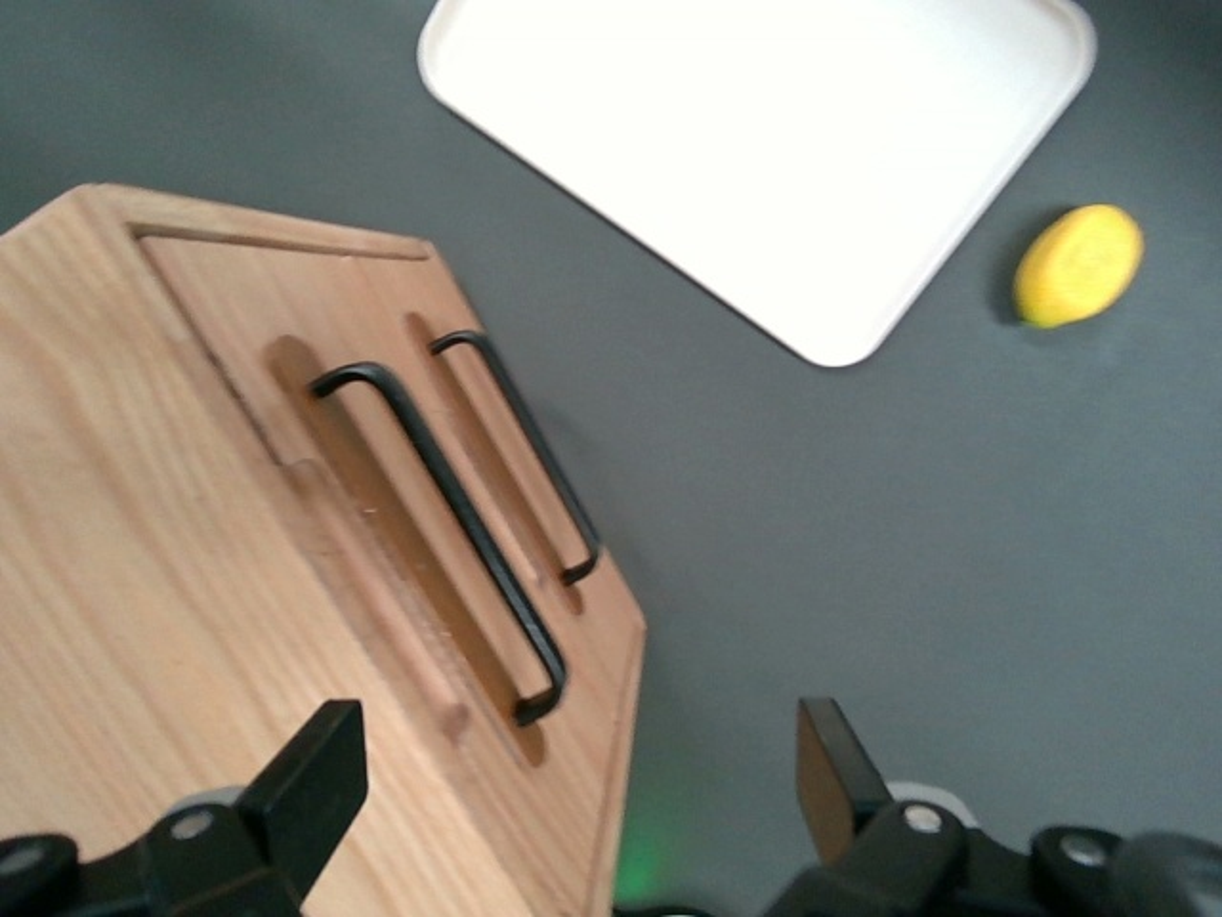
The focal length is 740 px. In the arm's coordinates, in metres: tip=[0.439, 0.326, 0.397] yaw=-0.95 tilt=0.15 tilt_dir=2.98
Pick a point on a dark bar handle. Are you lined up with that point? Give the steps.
Dark bar handle: pixel (531, 707)
Where the gripper would land: (668, 401)
Gap right in the image ~ -0.045 m
Gap up in the image ~ -0.088 m
Image right, in the arm's axes = (cos(yaw), sin(yaw)) = (cos(-0.95), sin(-0.95)) = (0.582, -0.813)
Image up, in the arm's axes = (-sin(yaw), cos(yaw)) = (0.813, 0.582)
Move = gap right * image right + gap up * image up = -0.045 * (0.582, -0.813) + (-0.088) * (0.813, 0.582) = (-0.098, -0.015) m
New position = tip + move = (0.439, 0.326) + (-0.098, -0.015) = (0.341, 0.311) m
Distance to move = sqrt((-0.098)**2 + (-0.015)**2) = 0.099 m
Lined up (within 0.02 m)? 0.099 >= 0.02, so no
